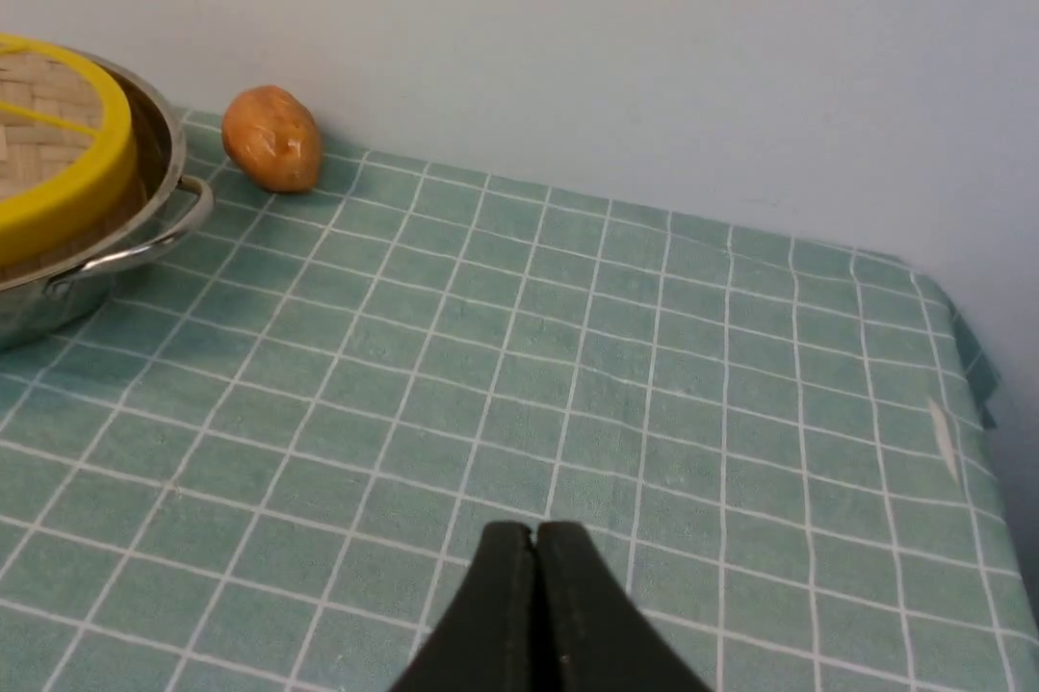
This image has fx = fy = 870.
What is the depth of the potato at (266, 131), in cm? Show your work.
True size ≈ 8.1 cm
Endpoints: (234, 99), (316, 181)
Size in the image = √((316 - 234)² + (181 - 99)²) = 116 px
Depth = focal length · true size / size in the image = 870 · 8.1 / 116 = 60.8 cm
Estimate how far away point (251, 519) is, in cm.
44.3
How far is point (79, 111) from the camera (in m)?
0.507
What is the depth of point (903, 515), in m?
0.493
